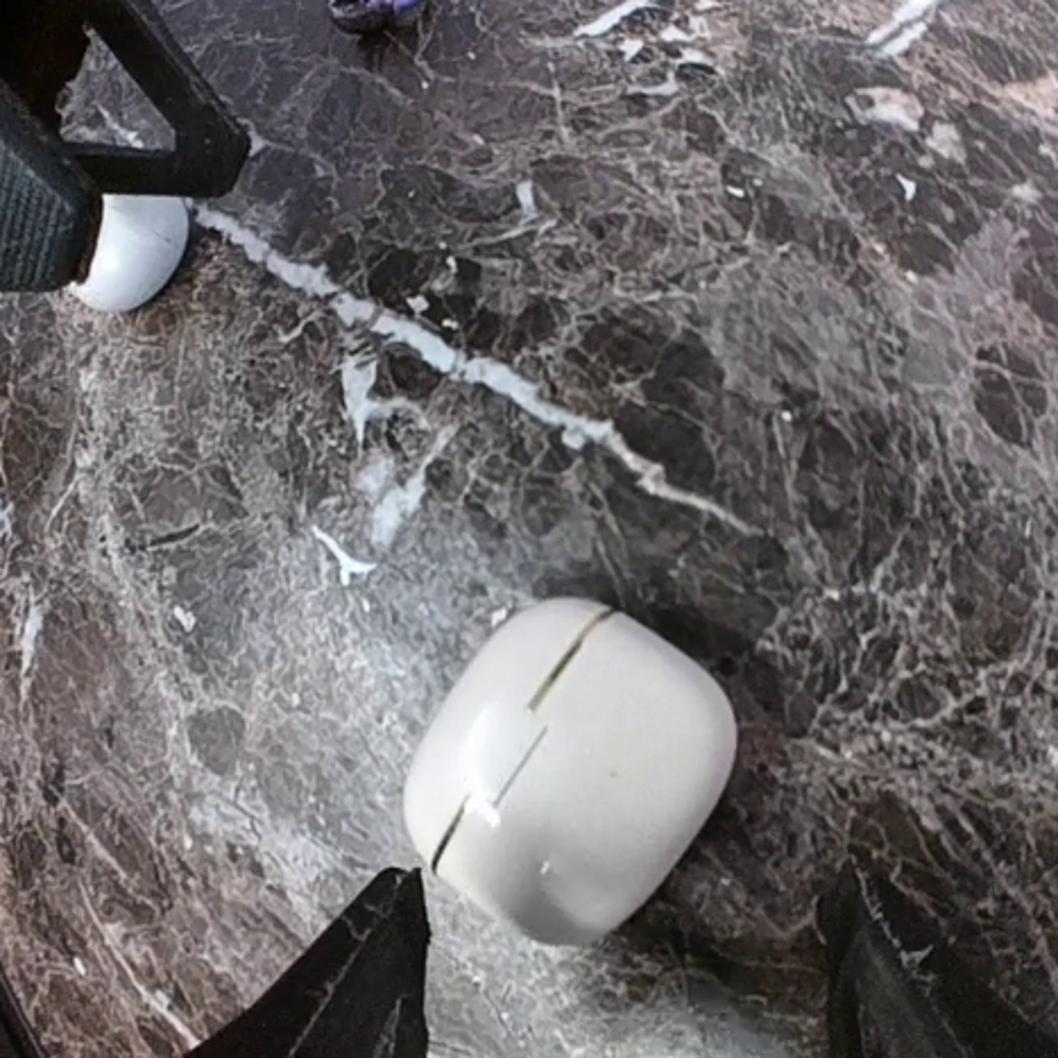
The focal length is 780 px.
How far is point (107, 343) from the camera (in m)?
0.183
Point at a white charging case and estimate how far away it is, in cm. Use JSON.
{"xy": [572, 762], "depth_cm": 10.8}
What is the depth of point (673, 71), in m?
0.159
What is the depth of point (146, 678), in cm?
15.6
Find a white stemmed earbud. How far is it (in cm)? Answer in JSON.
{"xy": [143, 229], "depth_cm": 16.7}
